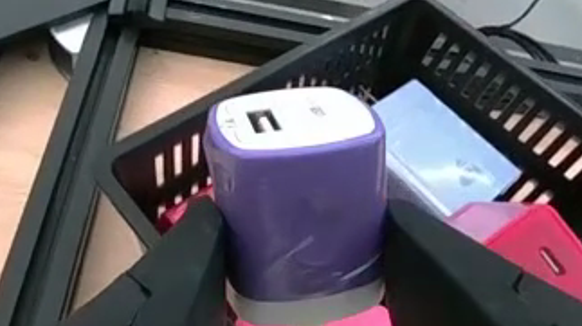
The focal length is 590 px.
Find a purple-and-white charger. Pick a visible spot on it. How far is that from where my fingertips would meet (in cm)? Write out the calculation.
Where the fingertips would meet: at (300, 219), depth ≈ 11.0 cm
Purple-and-white charger: at (296, 202), depth ≈ 9.2 cm
Ahead = object depth - fingertip depth = 9.2 - 11.0 = -1.8 cm
Right of the fingertips ≈ -0.2 cm
Down from the fingertips ≈ -0.6 cm
Total distance = sqrt(ahead^2 + right^2 + down^2) = sqrt((-1.8)^2 + (-0.2)^2 + (-0.6)^2) = 1.9 cm
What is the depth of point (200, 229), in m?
0.090
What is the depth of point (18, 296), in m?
0.169
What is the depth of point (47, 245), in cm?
18.1
